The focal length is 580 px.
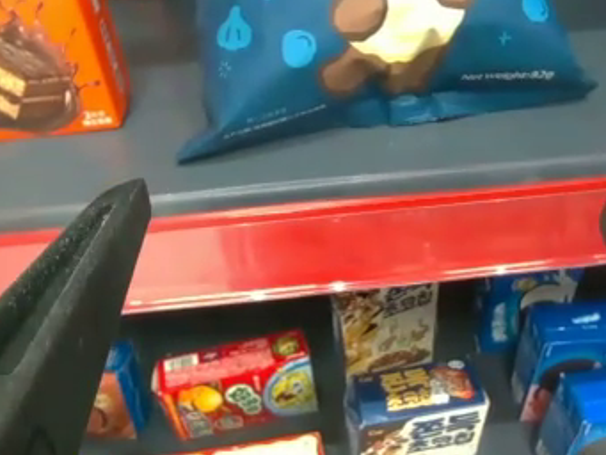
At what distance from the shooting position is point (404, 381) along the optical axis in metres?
0.481

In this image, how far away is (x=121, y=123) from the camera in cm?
30.8

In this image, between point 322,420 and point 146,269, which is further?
point 322,420

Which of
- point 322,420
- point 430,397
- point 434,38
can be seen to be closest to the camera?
point 434,38

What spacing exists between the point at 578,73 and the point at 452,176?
90 mm

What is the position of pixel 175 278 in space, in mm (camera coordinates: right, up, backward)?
(-56, -22, -262)

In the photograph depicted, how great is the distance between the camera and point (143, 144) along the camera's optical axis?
0.296 metres

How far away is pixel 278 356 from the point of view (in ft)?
1.960

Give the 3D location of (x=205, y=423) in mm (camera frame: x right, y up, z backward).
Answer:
(-102, -207, -616)

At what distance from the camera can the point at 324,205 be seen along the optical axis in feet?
0.835

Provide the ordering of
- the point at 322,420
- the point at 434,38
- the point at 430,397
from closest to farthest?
the point at 434,38 < the point at 430,397 < the point at 322,420

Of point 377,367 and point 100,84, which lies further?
point 377,367

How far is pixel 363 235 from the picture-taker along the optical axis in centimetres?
25.8

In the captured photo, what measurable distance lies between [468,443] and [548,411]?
100 millimetres

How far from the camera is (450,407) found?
18.17 inches

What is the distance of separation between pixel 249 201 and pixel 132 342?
0.433 m

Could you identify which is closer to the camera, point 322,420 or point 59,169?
point 59,169

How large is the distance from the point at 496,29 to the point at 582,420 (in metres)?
0.371

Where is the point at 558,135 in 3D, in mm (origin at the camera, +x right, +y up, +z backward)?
(125, 45, -277)

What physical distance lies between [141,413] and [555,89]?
52.4 centimetres

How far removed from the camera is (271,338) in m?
0.613

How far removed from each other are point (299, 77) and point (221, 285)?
0.098 metres

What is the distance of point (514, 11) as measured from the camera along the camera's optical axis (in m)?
0.255
